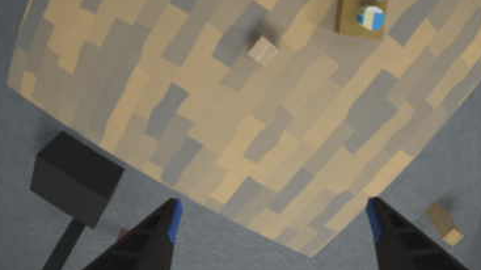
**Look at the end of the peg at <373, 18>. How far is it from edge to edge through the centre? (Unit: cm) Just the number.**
3.4

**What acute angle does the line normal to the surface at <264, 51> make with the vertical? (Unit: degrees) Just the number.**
0

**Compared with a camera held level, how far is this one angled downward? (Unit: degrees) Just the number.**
63

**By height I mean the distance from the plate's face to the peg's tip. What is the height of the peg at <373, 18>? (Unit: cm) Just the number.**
2.5

